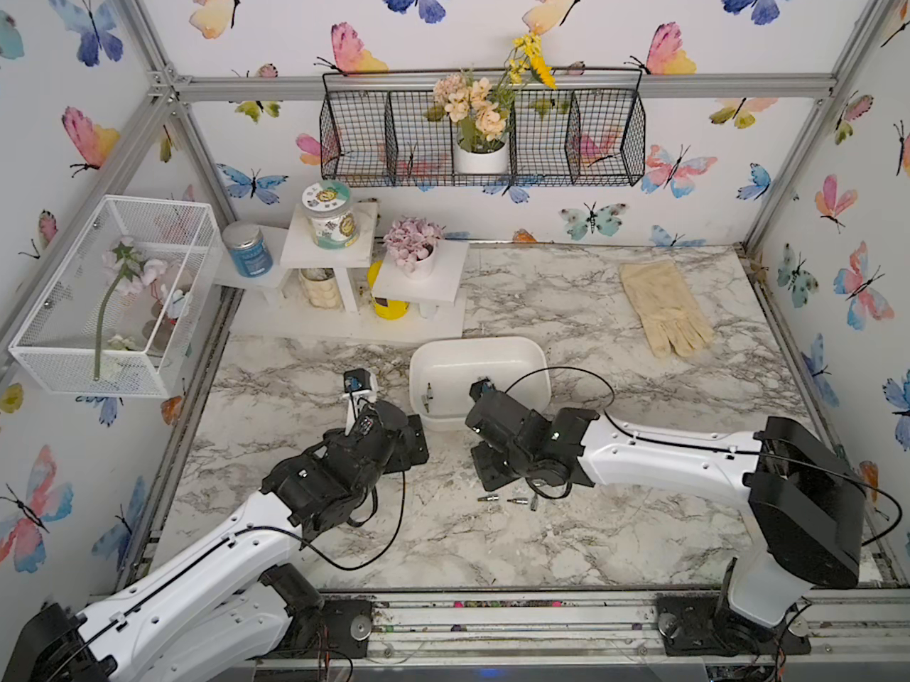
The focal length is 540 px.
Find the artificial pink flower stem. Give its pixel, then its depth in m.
(126, 268), 0.757 m
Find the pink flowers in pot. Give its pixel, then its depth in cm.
(412, 242), 88.4 cm
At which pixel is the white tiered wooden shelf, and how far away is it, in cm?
(310, 291), 106.5 cm
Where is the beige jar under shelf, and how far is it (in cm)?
(321, 287), 105.4 cm
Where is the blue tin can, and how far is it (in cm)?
(251, 255), 92.4 cm
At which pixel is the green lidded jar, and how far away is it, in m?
(334, 226), 0.870 m
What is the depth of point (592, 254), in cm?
122.3
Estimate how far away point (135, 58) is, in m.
0.89
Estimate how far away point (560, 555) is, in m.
0.82
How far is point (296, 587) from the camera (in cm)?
67.0
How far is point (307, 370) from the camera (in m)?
1.03
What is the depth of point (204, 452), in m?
0.92
